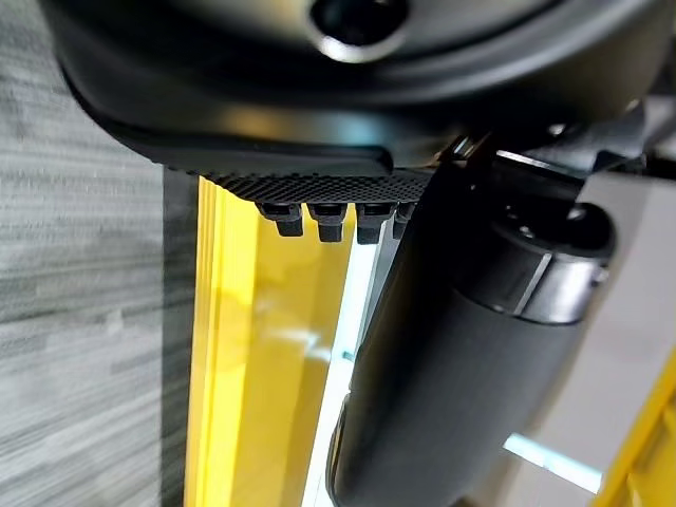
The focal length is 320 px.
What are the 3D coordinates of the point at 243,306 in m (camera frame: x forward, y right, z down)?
(0.661, -0.231, 0.085)

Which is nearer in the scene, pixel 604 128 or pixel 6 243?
pixel 604 128

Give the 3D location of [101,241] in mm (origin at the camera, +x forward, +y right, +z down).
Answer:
(585, -465, -46)

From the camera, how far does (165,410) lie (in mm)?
818

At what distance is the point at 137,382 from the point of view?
0.73 m

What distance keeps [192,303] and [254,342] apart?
20.2 centimetres

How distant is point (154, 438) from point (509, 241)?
3.399ft

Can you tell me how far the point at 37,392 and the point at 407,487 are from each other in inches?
30.85

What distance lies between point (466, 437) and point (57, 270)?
2.349ft

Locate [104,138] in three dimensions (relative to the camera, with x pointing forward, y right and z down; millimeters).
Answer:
(542, -429, -218)

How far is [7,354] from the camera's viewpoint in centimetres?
51.3

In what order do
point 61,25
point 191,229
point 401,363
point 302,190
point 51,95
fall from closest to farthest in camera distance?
point 61,25 < point 401,363 < point 302,190 < point 51,95 < point 191,229

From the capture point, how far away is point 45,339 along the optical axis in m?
0.56

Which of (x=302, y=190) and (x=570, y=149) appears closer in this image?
(x=570, y=149)

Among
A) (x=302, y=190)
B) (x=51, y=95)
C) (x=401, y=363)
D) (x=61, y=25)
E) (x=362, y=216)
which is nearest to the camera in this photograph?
(x=61, y=25)

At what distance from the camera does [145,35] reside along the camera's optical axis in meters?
0.04

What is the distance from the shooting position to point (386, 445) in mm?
69

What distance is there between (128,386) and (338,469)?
83.3 centimetres

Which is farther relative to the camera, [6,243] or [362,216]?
[6,243]

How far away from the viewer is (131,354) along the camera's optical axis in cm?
69.6

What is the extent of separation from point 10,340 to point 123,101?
0.72 meters

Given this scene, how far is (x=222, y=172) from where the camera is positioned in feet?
0.22

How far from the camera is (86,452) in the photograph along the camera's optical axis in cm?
67.3
